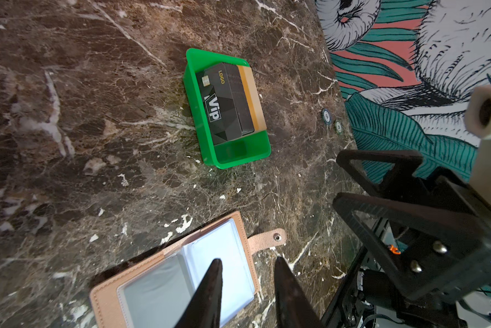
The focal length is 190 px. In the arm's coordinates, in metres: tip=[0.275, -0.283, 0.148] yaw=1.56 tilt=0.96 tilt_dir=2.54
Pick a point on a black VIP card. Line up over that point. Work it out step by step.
Black VIP card: at (216, 106)
Where the gripper would land: (164, 244)
Error right in the image ≈ 0.033 m
Error up in the image ≈ 0.146 m
Image right, in the arm's axes = (cos(yaw), sin(yaw)) = (cos(1.56), sin(1.56)) = (0.011, 1.000)
Image up, in the arm's axes = (-sin(yaw), cos(yaw)) = (-1.000, 0.011)
Move = error right × image right + error up × image up = 0.033 × (0.011, 1.000) + 0.146 × (-1.000, 0.011) = (-0.146, 0.035) m
Goal = tip + move = (0.275, -0.283) + (-0.146, 0.035) = (0.129, -0.248) m
Distance to move = √((-0.146)² + 0.035²) = 0.150 m
Lined up before moving (within 0.02 m)? 0.150 ≥ 0.02, so no
